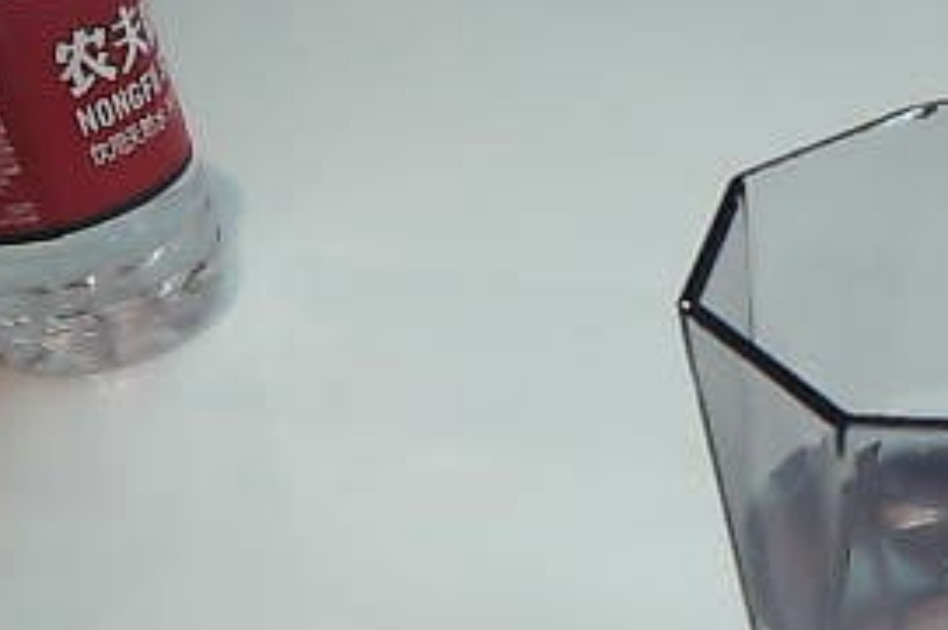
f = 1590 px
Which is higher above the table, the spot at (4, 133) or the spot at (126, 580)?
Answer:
the spot at (4, 133)
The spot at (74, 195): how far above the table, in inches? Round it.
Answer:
roughly 2 inches
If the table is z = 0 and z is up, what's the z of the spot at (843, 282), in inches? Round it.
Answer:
roughly 3 inches
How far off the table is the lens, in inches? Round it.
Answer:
roughly 8 inches
